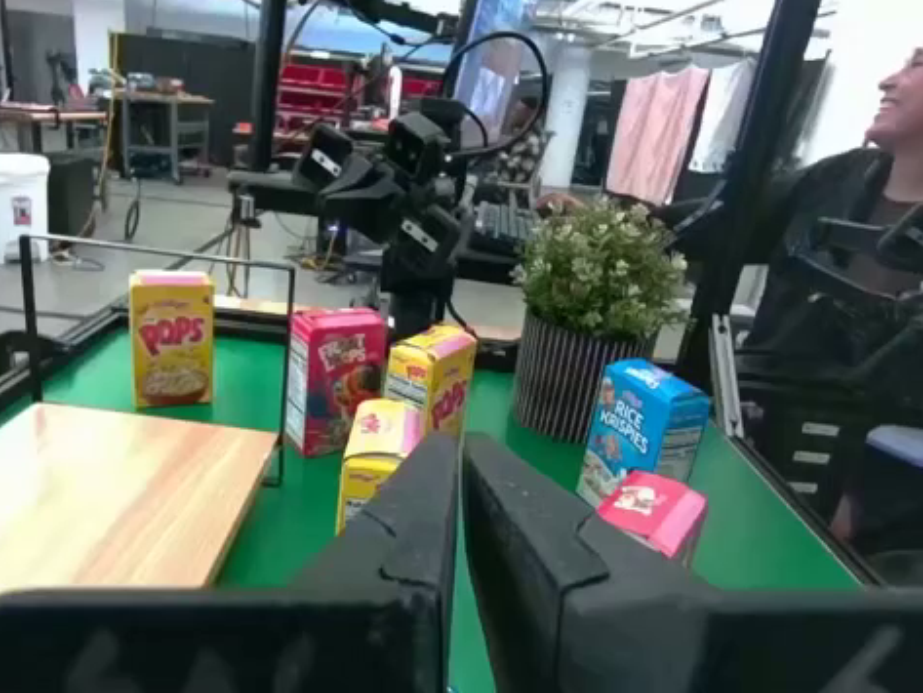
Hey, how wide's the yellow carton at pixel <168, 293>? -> approx. 7.1 cm
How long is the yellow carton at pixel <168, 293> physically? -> approx. 12.9 cm
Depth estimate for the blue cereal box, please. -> approx. 46.0 cm
